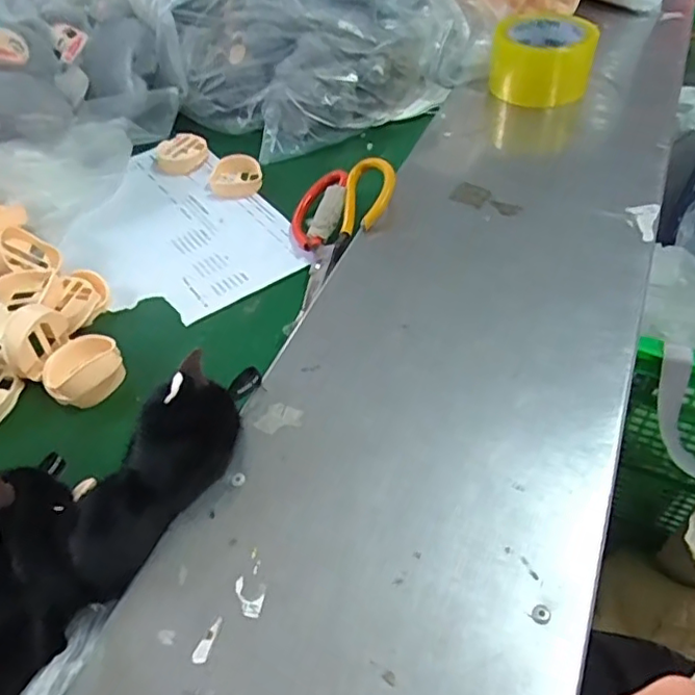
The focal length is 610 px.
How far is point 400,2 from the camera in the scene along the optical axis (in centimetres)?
66.4

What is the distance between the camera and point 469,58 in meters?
0.71

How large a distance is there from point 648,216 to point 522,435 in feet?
0.87

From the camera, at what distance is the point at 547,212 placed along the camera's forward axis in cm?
54.4

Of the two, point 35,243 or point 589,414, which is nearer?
point 589,414

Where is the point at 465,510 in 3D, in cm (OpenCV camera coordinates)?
(7.0, 9.7, 36.5)

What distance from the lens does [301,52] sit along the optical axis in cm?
66.6

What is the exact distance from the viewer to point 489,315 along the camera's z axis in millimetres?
464

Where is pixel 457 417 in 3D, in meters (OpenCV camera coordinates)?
(0.074, 0.047, 0.413)

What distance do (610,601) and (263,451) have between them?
0.62 metres

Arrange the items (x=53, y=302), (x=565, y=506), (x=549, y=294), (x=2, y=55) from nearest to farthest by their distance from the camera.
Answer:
(x=565, y=506) < (x=549, y=294) < (x=53, y=302) < (x=2, y=55)

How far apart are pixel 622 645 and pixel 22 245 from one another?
1.970 feet

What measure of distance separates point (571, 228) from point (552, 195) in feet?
0.18

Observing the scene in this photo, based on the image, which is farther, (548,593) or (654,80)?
(654,80)

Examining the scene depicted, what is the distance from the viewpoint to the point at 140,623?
1.087 feet

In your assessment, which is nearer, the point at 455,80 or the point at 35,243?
the point at 35,243

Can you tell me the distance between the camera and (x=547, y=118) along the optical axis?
660 mm

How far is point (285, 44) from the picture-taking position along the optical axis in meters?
0.67

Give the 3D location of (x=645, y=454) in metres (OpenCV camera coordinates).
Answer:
(0.391, 0.140, 0.805)

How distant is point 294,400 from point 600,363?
0.709 ft

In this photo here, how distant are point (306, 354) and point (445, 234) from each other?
0.560 ft

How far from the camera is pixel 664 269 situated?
2.416 ft

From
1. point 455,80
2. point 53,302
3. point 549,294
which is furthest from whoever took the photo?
point 455,80
